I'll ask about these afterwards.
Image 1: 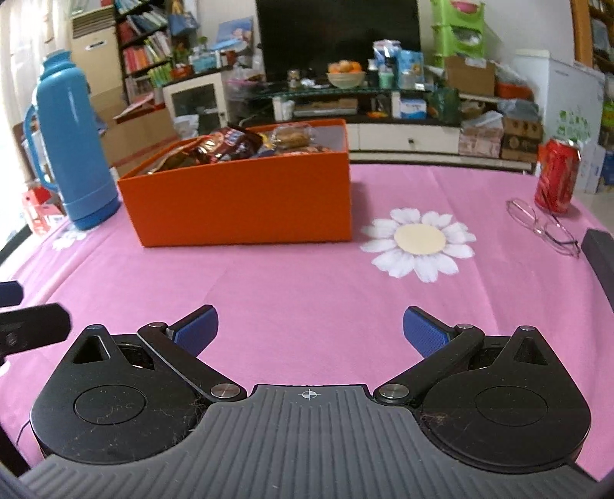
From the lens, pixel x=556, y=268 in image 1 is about 23.4 centimeters away.
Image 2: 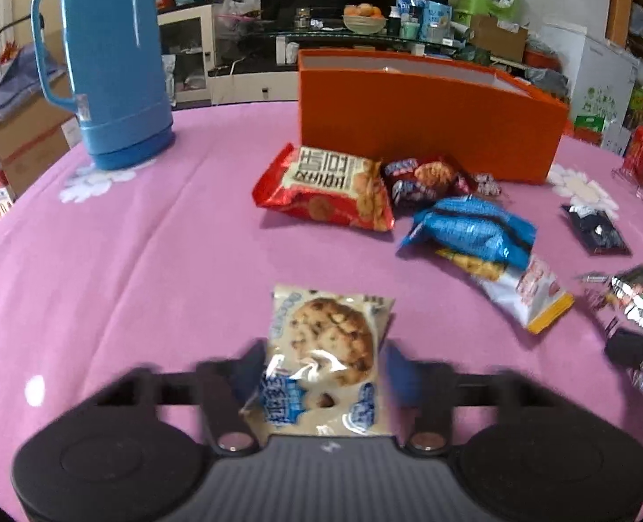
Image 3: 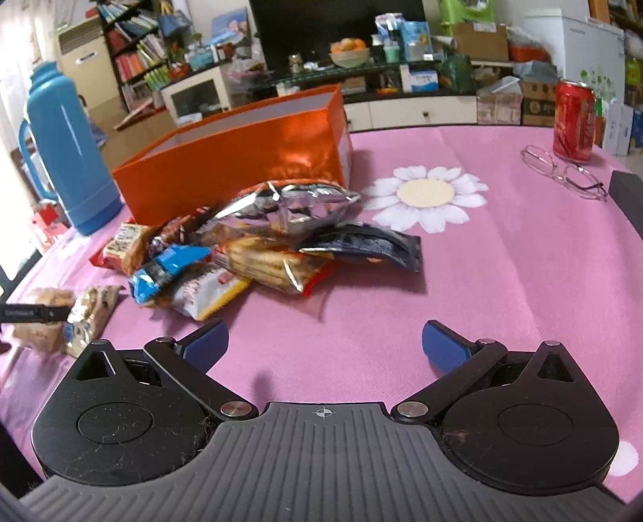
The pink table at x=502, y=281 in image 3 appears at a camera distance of 18.3 centimeters.
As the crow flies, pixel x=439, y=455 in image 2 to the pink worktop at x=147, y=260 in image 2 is 22.7 centimeters.
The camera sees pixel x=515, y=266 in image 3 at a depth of 19.1 centimeters.
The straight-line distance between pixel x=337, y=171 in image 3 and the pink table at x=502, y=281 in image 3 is 18.0 centimeters.
